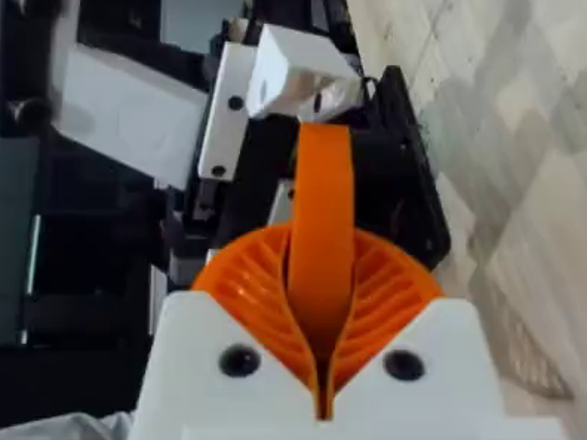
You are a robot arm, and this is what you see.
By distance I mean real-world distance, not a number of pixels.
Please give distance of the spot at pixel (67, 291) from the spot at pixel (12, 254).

Close to 34.5 cm.

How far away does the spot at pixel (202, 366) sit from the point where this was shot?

Maybe 12.4 cm.

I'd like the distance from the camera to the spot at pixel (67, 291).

The camera is 295.3 cm from the spot at pixel (67, 291).

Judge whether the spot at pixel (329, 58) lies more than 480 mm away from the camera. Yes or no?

No.

